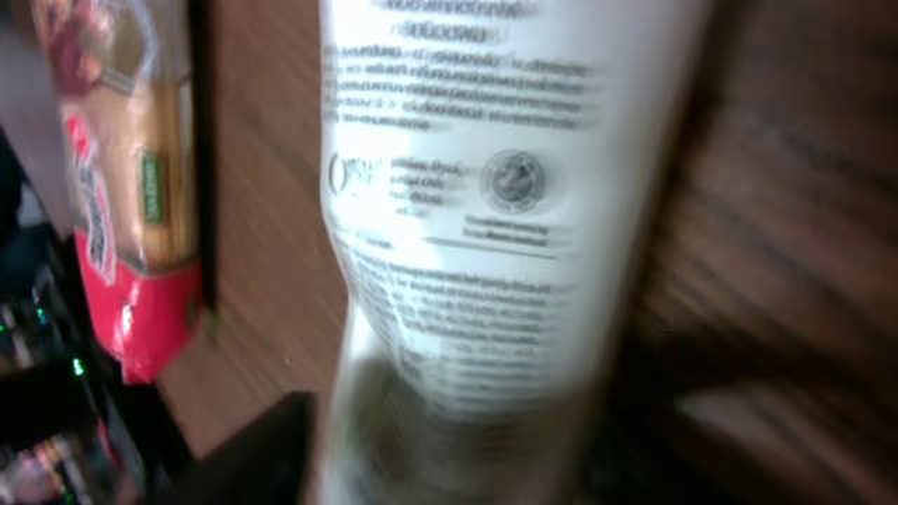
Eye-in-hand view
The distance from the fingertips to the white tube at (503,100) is 7 cm.
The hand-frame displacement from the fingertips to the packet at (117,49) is 12 cm to the left, 7 cm up and 10 cm forward.
